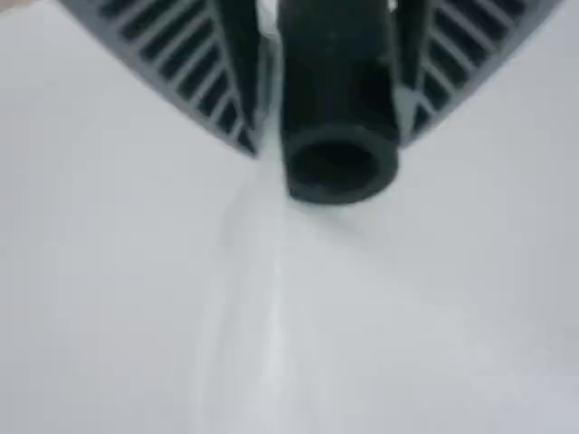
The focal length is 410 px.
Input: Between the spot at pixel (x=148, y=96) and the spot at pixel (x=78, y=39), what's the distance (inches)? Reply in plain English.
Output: A straight line from the spot at pixel (x=148, y=96) to the spot at pixel (x=78, y=39) would be 1.2 inches long.
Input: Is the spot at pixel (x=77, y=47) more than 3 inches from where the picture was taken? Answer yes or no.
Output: Yes
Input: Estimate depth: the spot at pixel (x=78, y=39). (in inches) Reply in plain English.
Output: In camera coordinates, the spot at pixel (x=78, y=39) has a depth of 6.1 inches.
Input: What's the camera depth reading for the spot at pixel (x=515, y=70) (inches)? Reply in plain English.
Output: The estimated depth of the spot at pixel (x=515, y=70) from the camera is 6.2 inches.
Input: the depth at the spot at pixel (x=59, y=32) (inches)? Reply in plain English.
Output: The image puts the spot at pixel (x=59, y=32) at a depth of 6.1 inches.
